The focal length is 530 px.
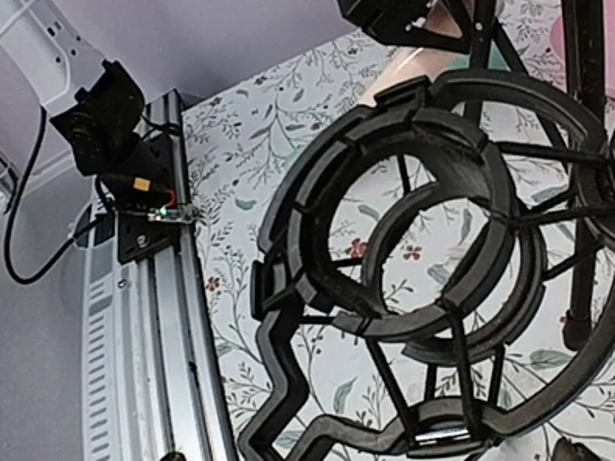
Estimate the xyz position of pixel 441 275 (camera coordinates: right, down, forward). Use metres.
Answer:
(0.096, 0.033, 0.372)

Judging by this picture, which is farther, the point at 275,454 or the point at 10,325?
the point at 10,325

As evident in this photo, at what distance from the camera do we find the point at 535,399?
94mm

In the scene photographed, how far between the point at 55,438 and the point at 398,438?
40.2cm

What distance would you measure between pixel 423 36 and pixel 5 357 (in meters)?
0.504

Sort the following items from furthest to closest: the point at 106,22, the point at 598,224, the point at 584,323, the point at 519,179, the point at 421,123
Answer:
1. the point at 106,22
2. the point at 519,179
3. the point at 584,323
4. the point at 421,123
5. the point at 598,224

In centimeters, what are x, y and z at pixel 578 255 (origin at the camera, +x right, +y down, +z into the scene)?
(14.1, 1.4, 25.0)

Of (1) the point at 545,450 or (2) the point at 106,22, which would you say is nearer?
(1) the point at 545,450

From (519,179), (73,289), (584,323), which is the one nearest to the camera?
(584,323)

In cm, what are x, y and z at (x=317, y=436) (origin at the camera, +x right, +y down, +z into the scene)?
(0.2, 4.7, 11.4)

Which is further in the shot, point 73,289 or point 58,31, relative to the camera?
point 73,289

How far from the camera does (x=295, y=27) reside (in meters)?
0.715

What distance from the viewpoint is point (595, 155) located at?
10.1 centimetres

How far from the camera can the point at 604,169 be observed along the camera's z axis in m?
0.100

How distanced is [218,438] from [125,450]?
0.268ft

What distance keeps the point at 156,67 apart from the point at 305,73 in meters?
0.234

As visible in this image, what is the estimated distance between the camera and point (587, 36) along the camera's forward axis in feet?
0.638

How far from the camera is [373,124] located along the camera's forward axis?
0.411 ft

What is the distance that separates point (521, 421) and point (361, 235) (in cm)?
33.5

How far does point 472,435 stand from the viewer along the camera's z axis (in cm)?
9.7

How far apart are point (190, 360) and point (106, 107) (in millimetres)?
243

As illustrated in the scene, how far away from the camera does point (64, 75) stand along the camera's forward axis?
0.430 metres

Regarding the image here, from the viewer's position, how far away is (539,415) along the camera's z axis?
0.303ft
